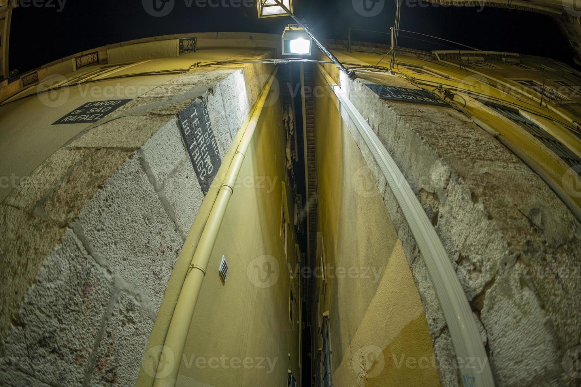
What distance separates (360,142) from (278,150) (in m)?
3.78

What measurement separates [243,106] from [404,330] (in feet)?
8.96

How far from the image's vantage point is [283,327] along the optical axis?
17.8ft

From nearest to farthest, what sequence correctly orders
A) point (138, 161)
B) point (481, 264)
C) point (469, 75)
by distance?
point (481, 264)
point (138, 161)
point (469, 75)

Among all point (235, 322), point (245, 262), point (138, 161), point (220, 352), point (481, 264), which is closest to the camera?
point (481, 264)

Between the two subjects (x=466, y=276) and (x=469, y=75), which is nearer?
(x=466, y=276)

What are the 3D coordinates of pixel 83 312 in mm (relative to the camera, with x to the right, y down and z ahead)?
(-758, 437, 868)

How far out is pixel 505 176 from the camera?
1.15m

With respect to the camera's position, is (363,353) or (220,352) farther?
(363,353)

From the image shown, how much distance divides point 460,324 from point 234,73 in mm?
2746

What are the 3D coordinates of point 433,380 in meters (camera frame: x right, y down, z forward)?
(0.74, 0.96, 1.22)

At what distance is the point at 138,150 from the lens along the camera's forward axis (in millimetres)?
1173

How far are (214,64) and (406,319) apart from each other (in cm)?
374

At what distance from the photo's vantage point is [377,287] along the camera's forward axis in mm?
2119

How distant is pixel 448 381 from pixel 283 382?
478 cm

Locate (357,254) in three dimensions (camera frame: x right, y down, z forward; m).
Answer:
(0.83, 0.76, 2.96)

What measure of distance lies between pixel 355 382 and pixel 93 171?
338cm

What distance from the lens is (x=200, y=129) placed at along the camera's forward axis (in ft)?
5.82

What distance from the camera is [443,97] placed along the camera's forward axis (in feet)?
8.61

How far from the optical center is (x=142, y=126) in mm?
1386

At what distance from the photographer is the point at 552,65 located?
734cm

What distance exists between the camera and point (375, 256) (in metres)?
2.20

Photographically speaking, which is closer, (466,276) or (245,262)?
(466,276)
